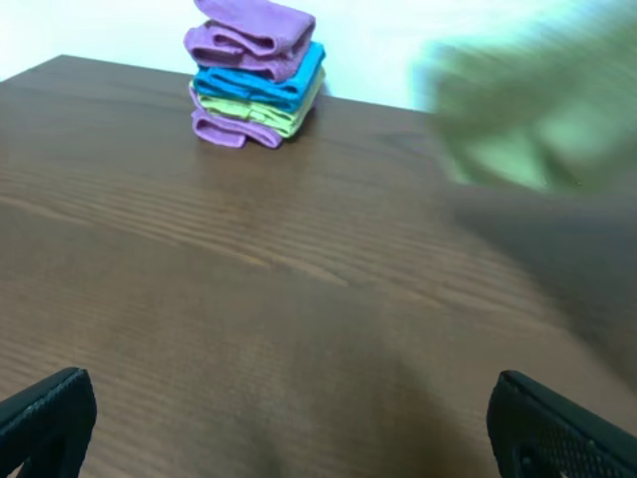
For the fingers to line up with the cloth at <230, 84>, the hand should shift 61 mm to the left.
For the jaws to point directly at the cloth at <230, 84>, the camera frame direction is up.
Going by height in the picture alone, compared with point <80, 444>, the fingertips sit higher.
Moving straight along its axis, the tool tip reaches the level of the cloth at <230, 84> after 407 mm.
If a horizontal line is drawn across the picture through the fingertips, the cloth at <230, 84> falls above it.
